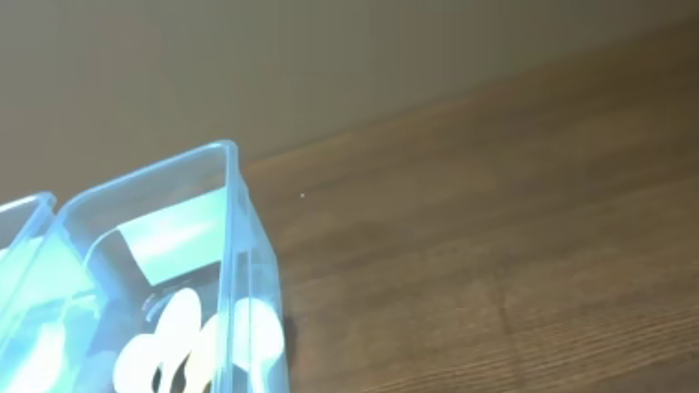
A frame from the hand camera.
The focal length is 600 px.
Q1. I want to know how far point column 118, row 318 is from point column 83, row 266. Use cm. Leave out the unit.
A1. 4.8

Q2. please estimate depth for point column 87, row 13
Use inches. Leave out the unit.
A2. 22.3

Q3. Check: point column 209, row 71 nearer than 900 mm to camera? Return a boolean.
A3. true

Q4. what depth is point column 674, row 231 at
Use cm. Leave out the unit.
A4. 34.5

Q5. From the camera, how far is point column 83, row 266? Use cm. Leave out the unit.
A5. 43.2

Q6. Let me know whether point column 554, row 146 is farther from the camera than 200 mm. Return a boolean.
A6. true

